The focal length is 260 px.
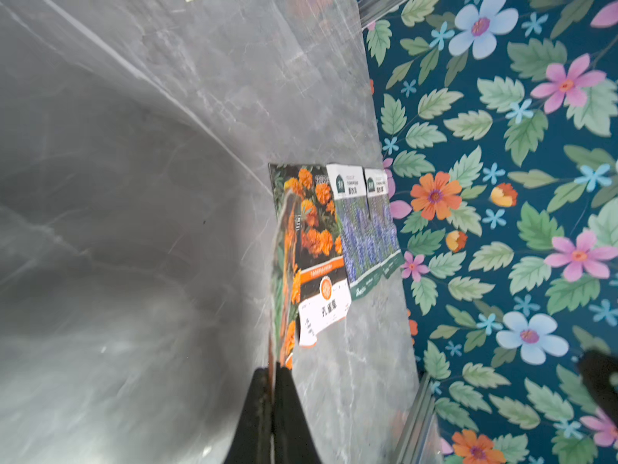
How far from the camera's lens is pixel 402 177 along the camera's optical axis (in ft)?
1.891

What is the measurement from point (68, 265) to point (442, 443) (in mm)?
793

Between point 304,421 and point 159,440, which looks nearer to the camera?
point 304,421

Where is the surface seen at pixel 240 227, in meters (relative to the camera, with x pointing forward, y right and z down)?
(0.212, -0.058, -0.004)

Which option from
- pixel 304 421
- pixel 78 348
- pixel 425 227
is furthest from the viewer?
pixel 425 227

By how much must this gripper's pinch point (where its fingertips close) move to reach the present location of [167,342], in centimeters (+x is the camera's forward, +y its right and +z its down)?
(5.8, -7.7, 1.4)

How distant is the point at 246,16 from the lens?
248mm

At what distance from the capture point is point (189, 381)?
0.529ft

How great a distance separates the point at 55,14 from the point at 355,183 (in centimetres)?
35.2

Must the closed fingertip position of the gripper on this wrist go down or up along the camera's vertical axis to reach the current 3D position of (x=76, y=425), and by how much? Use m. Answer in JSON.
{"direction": "down", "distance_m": 0.037}

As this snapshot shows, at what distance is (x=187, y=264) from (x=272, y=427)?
0.413 ft

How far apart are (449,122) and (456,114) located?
0.016m

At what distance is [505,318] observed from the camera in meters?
0.529

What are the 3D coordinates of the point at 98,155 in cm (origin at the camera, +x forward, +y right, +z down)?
(13.2, -11.8, -4.1)

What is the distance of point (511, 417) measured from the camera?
550mm

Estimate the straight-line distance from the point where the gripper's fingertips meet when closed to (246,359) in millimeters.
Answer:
123

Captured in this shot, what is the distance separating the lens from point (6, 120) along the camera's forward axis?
10.3cm

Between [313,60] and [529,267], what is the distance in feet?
1.592

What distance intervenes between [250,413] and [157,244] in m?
0.123

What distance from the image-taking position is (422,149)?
54.9 cm

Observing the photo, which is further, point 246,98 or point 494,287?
point 494,287

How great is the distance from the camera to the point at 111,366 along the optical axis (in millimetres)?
127

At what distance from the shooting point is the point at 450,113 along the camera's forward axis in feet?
1.694

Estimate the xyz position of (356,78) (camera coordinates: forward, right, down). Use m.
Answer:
(0.469, 0.080, -0.252)

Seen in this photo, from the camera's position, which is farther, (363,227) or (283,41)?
(363,227)

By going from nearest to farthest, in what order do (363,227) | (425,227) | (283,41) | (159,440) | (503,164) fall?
1. (159,440)
2. (283,41)
3. (363,227)
4. (503,164)
5. (425,227)

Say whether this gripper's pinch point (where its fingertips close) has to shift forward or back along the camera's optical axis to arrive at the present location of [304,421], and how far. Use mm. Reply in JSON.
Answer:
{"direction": "back", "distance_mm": 24}
